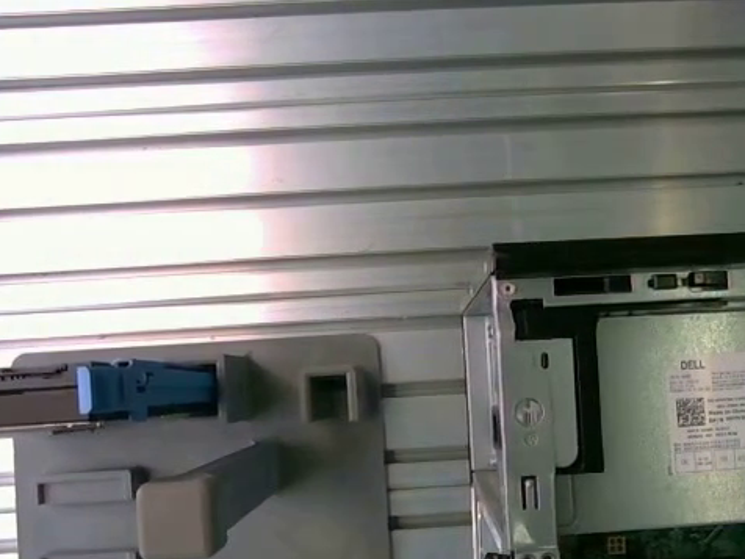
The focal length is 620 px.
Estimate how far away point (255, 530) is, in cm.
36.6
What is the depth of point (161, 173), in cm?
37.7
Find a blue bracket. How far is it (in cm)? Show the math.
Position in the image: (135, 390)
Endpoints: (147, 360), (147, 418)
Span in pixels = 418 - 360 = 58 px
Actual span ≈ 2.4 cm
Depth = focal length * actual span / span in pixels = 620 * 2.4 / 58 = 25.7 cm
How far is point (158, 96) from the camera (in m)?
0.378
